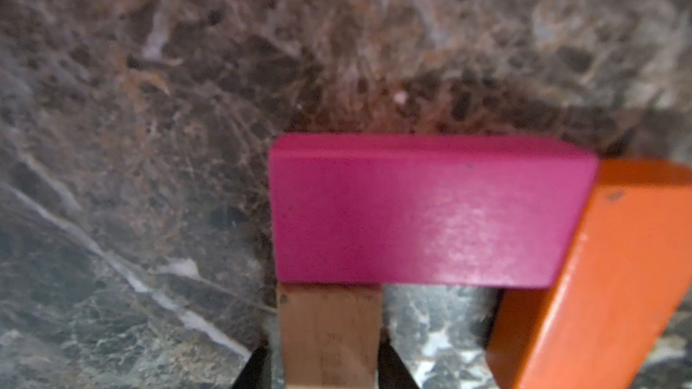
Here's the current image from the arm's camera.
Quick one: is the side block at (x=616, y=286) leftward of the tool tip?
no

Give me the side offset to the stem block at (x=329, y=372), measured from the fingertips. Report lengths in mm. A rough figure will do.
right by 2 mm

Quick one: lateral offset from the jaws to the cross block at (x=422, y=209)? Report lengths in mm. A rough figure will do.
right by 20 mm

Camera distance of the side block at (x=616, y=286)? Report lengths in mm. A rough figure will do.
63 mm

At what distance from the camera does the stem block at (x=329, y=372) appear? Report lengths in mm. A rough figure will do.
78 mm

